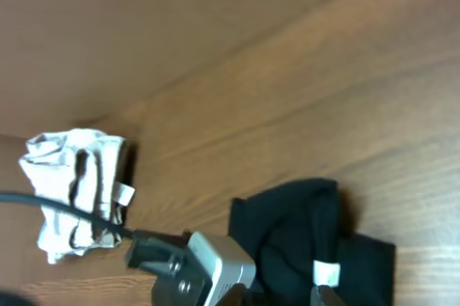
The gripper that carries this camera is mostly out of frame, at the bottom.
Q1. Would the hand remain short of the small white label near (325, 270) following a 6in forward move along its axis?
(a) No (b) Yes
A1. (b)

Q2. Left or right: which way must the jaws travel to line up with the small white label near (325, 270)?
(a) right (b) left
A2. (a)

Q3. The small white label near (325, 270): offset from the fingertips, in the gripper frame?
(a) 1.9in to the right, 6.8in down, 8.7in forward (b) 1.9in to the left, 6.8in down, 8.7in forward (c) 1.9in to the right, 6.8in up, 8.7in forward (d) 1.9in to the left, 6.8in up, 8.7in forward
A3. (a)

